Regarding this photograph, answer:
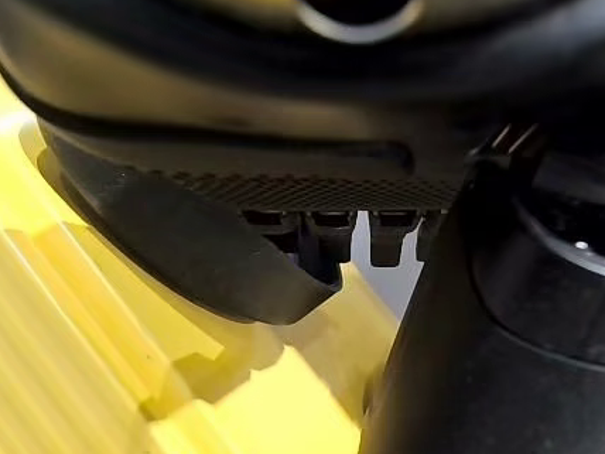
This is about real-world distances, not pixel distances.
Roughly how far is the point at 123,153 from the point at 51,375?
0.083 m

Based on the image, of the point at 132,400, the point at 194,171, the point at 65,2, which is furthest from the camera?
the point at 132,400

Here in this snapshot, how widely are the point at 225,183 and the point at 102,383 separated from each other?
0.223 ft

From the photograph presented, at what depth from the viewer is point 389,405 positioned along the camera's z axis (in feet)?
0.231

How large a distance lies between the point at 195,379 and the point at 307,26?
101 millimetres

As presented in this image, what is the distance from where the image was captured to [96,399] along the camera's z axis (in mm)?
114

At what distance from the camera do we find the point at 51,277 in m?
0.122

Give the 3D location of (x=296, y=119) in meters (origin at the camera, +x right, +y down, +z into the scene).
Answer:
(-0.001, -0.013, 0.055)

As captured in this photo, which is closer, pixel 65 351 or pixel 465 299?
pixel 465 299

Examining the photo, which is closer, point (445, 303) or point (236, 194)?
point (445, 303)

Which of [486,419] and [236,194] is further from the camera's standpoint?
[236,194]

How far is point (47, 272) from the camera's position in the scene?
4.84 inches

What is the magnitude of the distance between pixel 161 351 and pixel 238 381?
3.1 cm

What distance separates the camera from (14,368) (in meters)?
0.125

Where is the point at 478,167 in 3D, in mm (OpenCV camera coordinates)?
(26, -9, 62)

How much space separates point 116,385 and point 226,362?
35 millimetres

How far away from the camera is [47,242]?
0.418ft

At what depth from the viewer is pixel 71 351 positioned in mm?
116

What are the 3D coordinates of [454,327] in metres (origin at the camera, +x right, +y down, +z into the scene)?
(0.022, 0.014, 0.059)

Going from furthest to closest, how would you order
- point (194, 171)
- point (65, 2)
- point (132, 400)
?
point (132, 400), point (194, 171), point (65, 2)

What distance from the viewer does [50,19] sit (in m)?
0.051

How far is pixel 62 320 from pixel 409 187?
95mm

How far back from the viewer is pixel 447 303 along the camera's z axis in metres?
0.060
